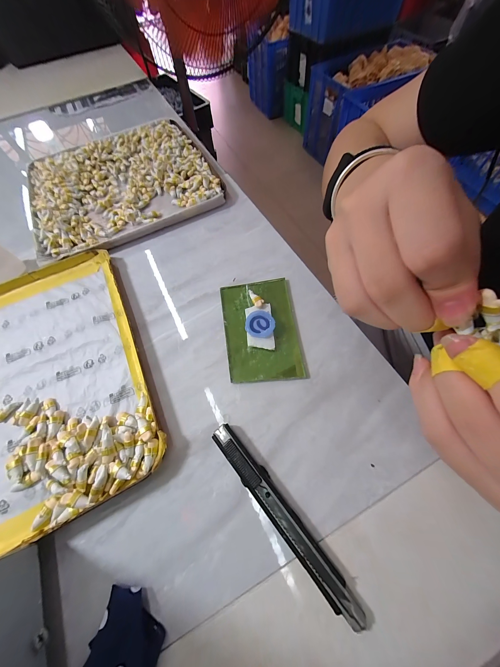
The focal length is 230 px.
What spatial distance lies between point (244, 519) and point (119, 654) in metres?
0.092

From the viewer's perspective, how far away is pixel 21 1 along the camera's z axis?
448mm

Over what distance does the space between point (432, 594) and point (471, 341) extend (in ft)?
0.531

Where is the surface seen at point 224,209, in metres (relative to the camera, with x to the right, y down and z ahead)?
(-0.033, -0.160, 0.294)

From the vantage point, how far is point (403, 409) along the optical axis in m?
0.181

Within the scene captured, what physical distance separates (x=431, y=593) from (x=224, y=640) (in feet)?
0.420

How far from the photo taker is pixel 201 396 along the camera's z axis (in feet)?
0.640

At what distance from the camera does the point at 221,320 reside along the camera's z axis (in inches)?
8.87

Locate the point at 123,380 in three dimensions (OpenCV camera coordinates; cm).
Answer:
(-11.1, 4.1, 20.0)

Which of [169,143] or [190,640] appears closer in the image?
[190,640]

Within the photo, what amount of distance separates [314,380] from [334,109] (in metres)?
1.759

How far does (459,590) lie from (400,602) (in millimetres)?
37

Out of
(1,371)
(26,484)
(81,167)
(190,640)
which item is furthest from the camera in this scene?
(81,167)

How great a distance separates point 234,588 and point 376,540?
97 mm

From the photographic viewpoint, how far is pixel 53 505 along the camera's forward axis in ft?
0.528

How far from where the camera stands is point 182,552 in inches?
5.98

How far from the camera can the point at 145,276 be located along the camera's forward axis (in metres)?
0.259

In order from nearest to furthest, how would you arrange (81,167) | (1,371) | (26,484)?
(26,484), (1,371), (81,167)

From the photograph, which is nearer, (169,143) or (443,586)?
(443,586)

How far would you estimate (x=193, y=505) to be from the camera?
0.532 feet

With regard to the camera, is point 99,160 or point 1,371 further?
point 99,160

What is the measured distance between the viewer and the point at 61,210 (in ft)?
0.949

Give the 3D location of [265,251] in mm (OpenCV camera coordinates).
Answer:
(18, -95, 262)
